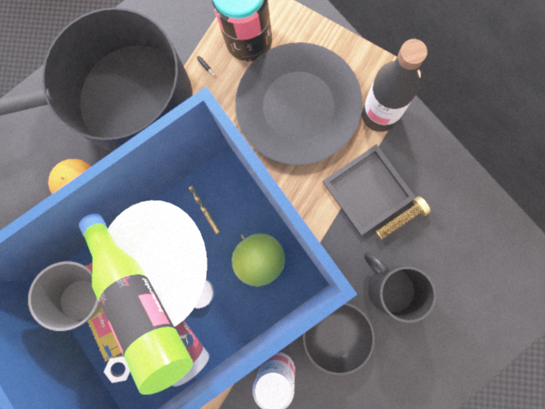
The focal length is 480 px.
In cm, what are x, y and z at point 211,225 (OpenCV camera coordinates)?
(-9.7, 3.3, 76.7)

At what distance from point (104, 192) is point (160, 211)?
3.56 inches

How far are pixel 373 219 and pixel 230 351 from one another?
0.30 metres

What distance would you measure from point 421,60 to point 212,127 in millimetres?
287

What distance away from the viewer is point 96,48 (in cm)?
79.1

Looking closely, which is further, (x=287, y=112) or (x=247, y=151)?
(x=287, y=112)

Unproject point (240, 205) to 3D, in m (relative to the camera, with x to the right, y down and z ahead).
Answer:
(-0.051, 0.002, 0.777)

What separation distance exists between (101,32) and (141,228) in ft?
1.15

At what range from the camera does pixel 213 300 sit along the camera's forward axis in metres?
0.76

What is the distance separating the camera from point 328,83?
2.601ft

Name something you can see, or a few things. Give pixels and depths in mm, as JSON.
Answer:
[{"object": "bowl", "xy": [341, 341], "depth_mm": 741}, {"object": "nut", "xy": [112, 375], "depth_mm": 663}, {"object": "mug", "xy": [400, 290], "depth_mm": 746}]

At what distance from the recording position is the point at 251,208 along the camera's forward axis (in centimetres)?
77.5

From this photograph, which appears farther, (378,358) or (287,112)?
(287,112)

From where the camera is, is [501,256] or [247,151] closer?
[247,151]

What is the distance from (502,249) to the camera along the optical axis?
74.9 centimetres

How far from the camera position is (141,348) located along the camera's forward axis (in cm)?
49.2

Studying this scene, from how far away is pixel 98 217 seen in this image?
611 mm

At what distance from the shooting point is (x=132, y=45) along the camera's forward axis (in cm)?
81.8
